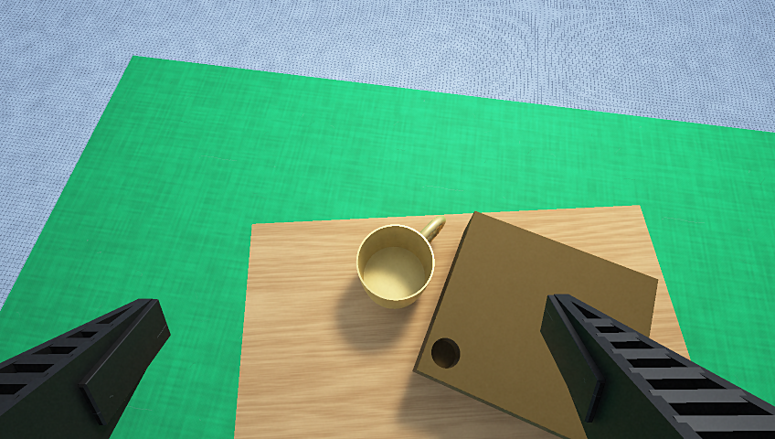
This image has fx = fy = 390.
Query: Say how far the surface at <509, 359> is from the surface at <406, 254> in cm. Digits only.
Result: 15
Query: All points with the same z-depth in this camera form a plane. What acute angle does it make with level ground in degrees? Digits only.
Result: 22
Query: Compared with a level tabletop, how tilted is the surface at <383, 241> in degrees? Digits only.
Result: 87
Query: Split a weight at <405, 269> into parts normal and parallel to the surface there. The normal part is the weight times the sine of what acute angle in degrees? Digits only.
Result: 90
